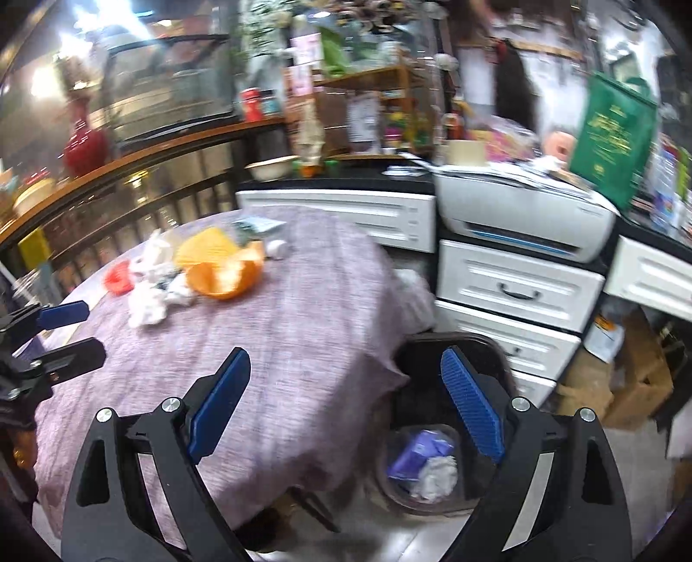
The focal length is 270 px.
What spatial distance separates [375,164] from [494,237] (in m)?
0.484

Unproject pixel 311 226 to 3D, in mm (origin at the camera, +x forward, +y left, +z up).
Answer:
(492, 68, 101)

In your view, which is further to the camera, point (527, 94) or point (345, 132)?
point (345, 132)

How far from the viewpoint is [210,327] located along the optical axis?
26.4 centimetres

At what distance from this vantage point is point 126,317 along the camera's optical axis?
297mm

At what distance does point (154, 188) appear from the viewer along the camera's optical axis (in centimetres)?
114.4

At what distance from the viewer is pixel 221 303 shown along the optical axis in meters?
0.302

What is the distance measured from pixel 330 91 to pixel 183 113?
687 mm

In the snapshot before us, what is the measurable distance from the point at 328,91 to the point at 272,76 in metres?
0.608

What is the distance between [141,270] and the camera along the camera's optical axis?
322mm

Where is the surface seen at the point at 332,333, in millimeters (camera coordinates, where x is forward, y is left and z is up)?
(240, 13, -48)

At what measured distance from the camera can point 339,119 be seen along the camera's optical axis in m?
0.871

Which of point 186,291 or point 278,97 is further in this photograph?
point 278,97

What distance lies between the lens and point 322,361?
21.3cm

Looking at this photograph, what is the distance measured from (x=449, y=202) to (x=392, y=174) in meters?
0.207

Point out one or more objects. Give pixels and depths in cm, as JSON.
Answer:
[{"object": "dark bin", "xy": [433, 432], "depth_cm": 52.8}, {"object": "crumpled wad", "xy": [437, 476], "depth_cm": 39.1}, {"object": "purple packet", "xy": [418, 450], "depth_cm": 49.5}]

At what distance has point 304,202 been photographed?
80.1 cm

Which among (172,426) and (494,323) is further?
(494,323)
